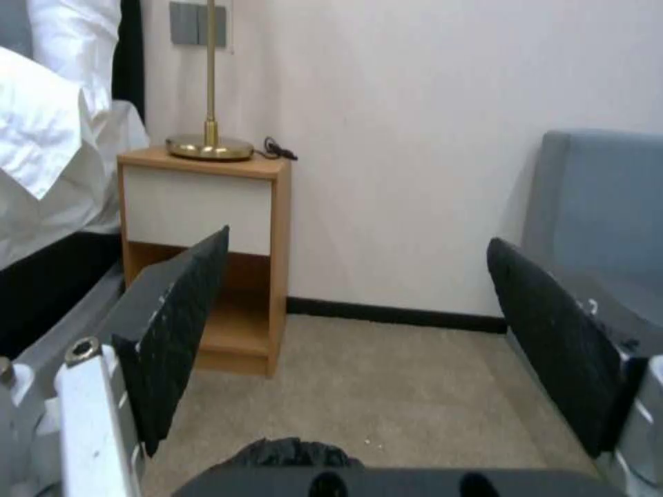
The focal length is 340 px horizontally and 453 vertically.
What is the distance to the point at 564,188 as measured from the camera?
1006 mm

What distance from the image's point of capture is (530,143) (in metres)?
1.117

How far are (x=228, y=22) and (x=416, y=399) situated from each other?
1.020 metres

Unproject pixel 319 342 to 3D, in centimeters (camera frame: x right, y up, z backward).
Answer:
(-4.0, -23.1, -110.5)

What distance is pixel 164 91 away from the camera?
1.094 m

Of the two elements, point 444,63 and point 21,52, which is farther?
point 444,63

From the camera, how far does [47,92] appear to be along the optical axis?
0.555 metres

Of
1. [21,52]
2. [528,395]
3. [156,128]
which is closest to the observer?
[21,52]

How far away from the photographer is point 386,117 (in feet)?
3.633

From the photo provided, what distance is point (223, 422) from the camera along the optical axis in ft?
2.612

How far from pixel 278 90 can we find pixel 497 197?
2.576 ft

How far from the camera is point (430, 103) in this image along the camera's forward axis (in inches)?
43.19

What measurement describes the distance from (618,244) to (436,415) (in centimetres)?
68.5

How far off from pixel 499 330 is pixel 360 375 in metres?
0.596

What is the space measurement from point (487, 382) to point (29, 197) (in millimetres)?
1146

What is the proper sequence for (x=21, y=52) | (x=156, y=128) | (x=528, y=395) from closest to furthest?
(x=21, y=52) → (x=528, y=395) → (x=156, y=128)

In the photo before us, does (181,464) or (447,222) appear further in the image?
(447,222)

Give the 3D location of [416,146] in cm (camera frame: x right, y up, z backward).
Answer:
(28.3, 25.3, -112.4)

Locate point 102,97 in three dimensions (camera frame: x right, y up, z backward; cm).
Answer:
(-58.9, 29.0, -85.7)

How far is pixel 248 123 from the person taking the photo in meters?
1.116

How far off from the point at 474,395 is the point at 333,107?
787 mm

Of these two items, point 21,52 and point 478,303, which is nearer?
point 21,52

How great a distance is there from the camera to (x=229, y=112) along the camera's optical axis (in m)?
1.109
